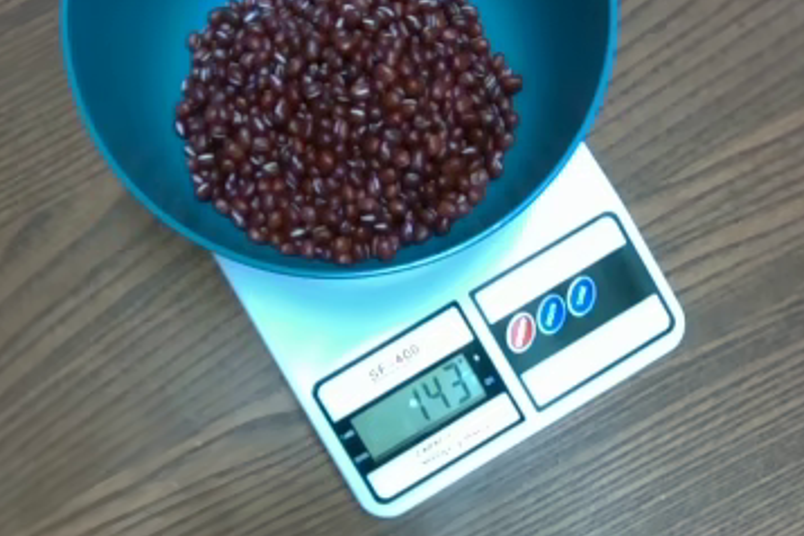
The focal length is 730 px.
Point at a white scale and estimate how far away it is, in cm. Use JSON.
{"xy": [447, 354], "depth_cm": 29.2}
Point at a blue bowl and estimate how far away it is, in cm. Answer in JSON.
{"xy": [136, 5], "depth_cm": 24.7}
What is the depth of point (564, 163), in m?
0.21
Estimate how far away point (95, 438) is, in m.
0.31
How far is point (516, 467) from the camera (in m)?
0.31
